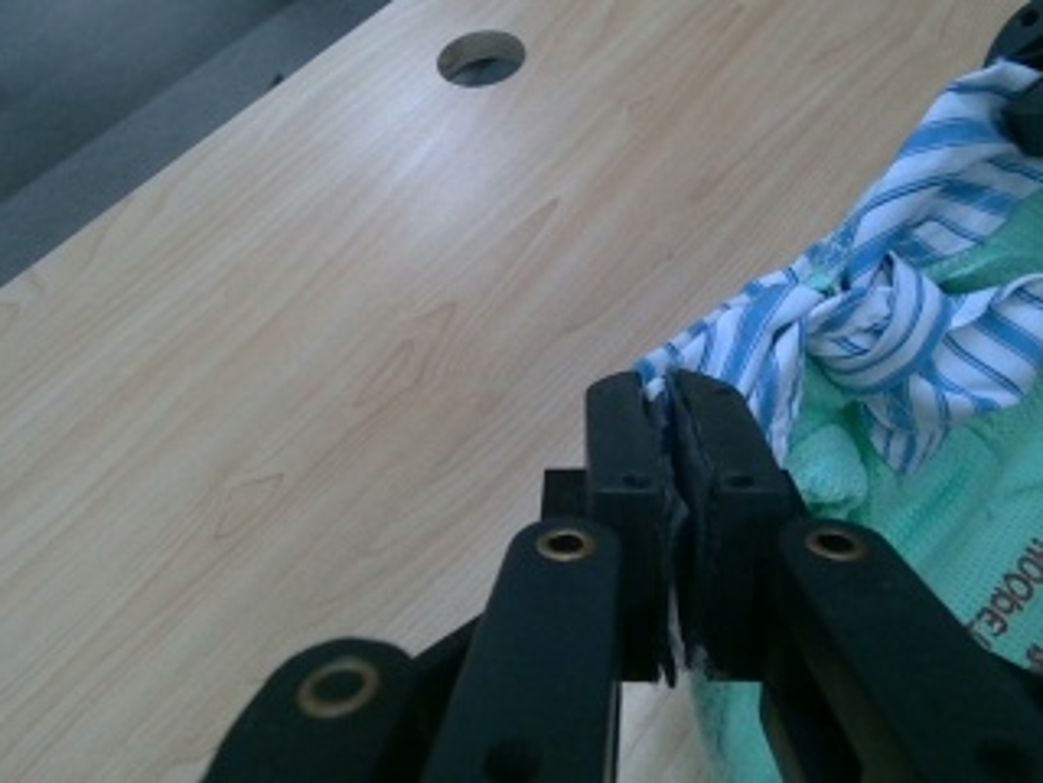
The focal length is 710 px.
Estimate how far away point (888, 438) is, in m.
0.133
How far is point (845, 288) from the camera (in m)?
0.112
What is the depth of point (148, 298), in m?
0.318
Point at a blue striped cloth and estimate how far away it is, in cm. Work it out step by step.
Pixel: (930, 353)
Opposite edges: (851, 213), (1018, 401)
Span in the image = √((1018 - 851)² + (401 - 213)²) = 251 px
Real span ≈ 4.4 cm
Depth = focal length × real span / span in the image = 710 × 4.4 / 251 = 12.4 cm
